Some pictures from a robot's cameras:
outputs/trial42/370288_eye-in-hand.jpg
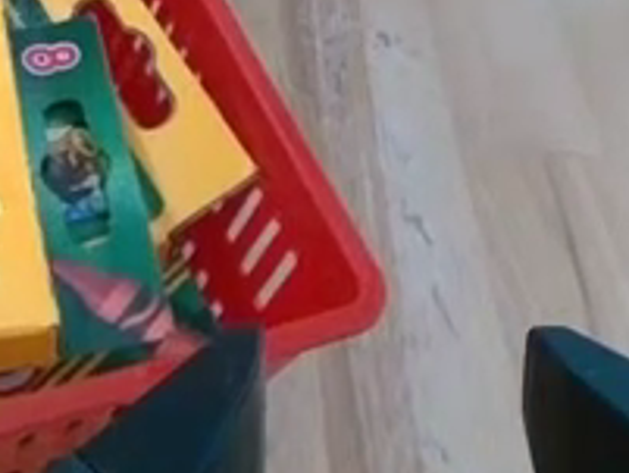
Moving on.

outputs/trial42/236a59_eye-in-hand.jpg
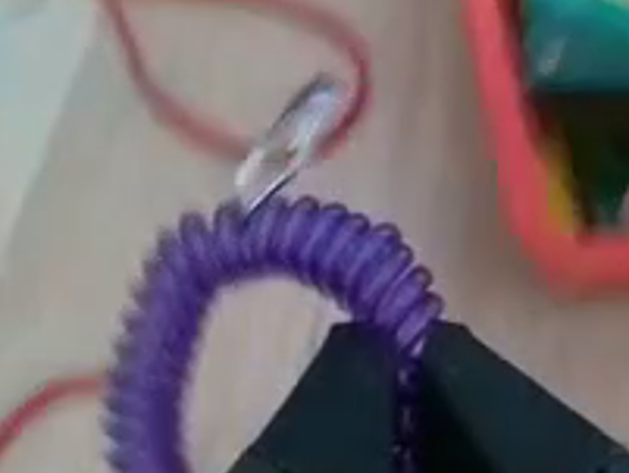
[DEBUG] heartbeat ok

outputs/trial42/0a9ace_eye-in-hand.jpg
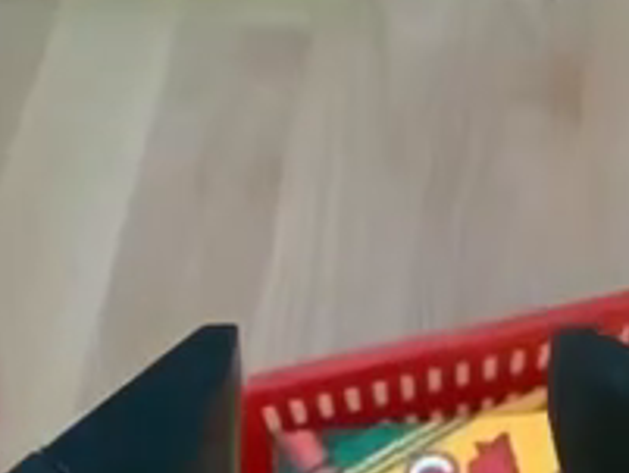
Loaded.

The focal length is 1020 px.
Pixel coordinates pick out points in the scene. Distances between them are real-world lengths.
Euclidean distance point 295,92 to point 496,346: 13.0 cm
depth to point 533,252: 30.9 cm
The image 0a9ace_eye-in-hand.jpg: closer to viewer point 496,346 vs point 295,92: point 496,346
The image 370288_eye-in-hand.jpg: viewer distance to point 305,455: 20.3 cm
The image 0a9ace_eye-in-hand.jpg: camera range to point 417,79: 33.8 cm
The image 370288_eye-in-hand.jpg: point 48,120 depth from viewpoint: 18.0 cm
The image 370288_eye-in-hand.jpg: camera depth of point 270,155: 17.4 cm
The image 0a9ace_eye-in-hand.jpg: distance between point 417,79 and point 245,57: 6.0 cm
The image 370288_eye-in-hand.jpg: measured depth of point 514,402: 22.7 cm
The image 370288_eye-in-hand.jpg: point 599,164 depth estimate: 28.4 cm
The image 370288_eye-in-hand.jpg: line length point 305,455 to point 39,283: 7.5 cm
